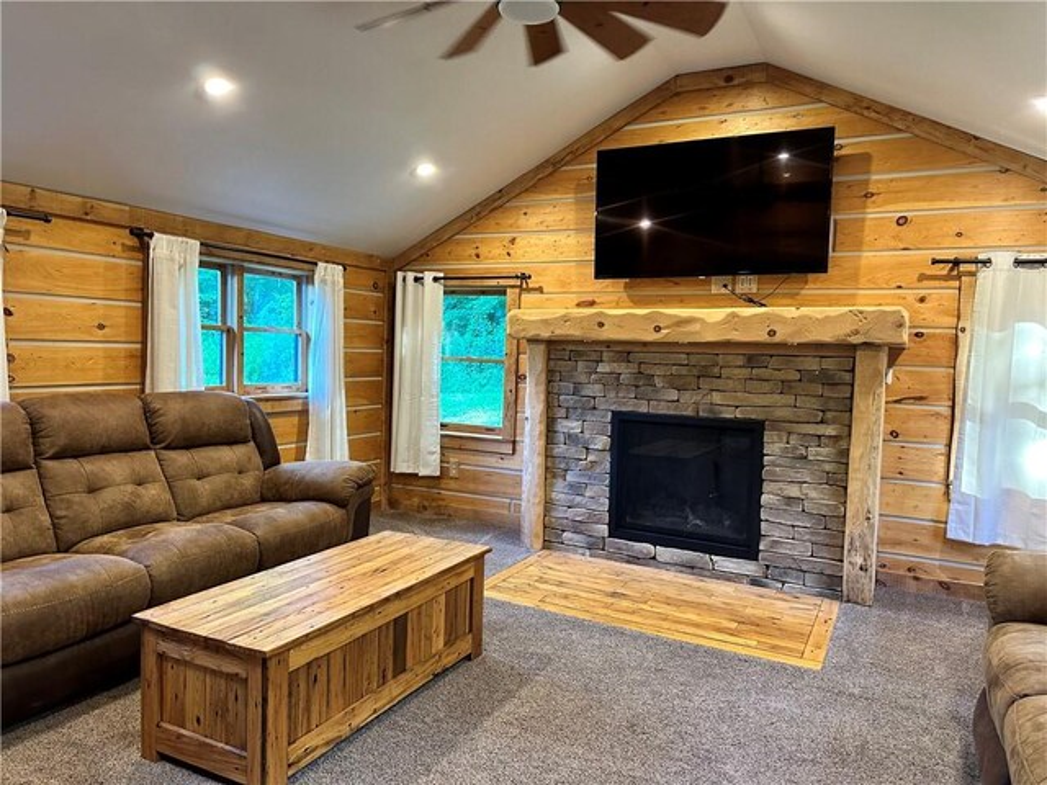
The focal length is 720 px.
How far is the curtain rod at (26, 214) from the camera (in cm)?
340.8
